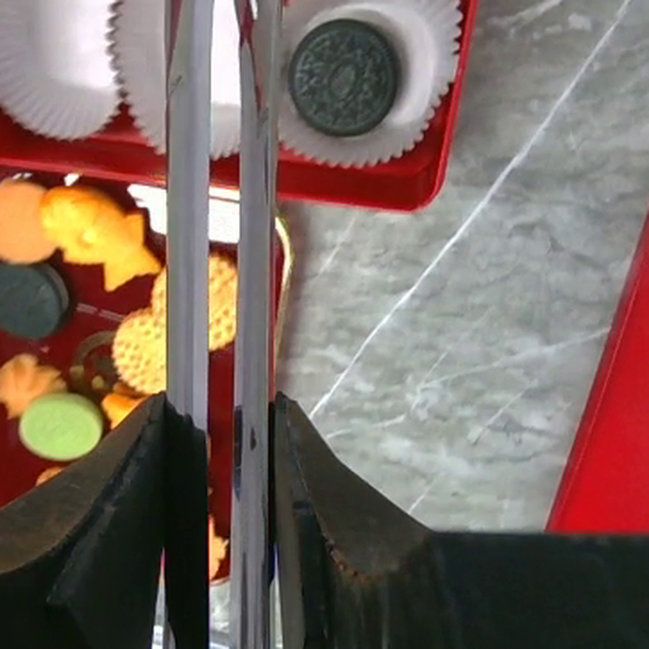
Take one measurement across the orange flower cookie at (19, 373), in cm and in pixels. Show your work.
True span ≈ 2.5 cm
Edges: (12, 360), (34, 399)
Span in the image = √((34 − 12)² + (399 − 360)²) = 45 px
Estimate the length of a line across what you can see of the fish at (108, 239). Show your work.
True span ≈ 6.3 cm
Edges: (47, 193), (154, 274)
Span in the image = √((154 − 47)² + (274 − 193)²) = 134 px
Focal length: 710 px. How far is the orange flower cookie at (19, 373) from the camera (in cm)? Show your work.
Depth = focal length × true span / span in the image = 710 × 2.5 / 45 = 39.4 cm
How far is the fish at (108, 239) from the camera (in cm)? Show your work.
Depth = focal length × true span / span in the image = 710 × 6.3 / 134 = 33.4 cm
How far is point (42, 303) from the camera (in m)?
0.360
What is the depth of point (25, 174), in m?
0.336
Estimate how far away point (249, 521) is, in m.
0.127
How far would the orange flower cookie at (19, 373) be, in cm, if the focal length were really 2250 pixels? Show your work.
Depth = focal length × true span / span in the image = 2250 × 2.5 / 45 = 125.0 cm
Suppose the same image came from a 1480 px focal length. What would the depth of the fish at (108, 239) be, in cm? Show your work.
Depth = focal length × true span / span in the image = 1480 × 6.3 / 134 = 69.6 cm
